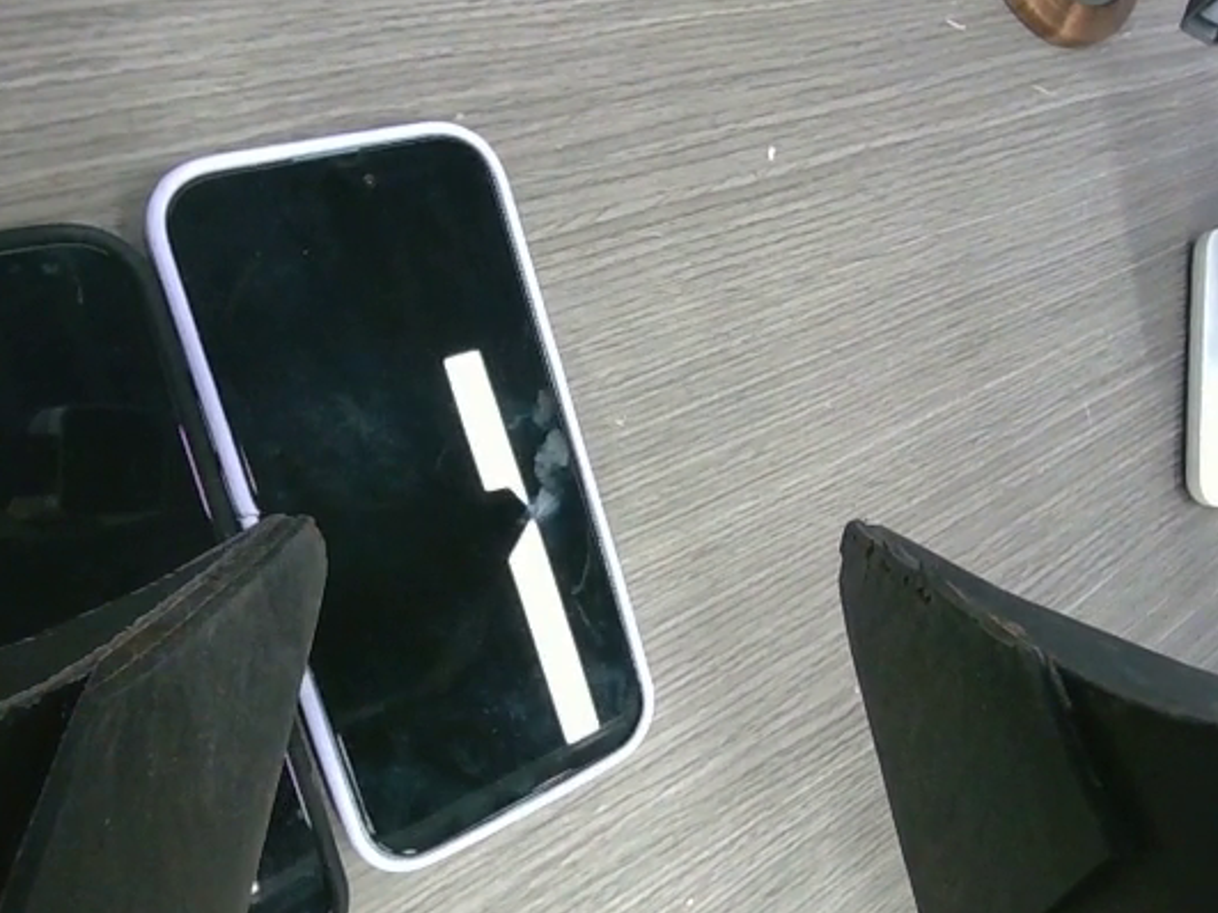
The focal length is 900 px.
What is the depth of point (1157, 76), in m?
0.346
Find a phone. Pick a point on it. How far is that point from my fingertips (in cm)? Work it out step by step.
Where the fingertips would meet: at (580, 542), depth ≈ 14.9 cm
Phone: at (352, 283), depth ≈ 18.3 cm
Ahead = object depth − fingertip depth = 18.3 − 14.9 = 3.4 cm
Right of the fingertips ≈ -4.7 cm
Down from the fingertips ≈ -4.8 cm
Straight-line distance = √(ahead² + right² + down²) = √(3.4² + (-4.7)² + (-4.8)²) = 7.5 cm
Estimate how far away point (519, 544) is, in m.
0.199
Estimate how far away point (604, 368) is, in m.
0.224
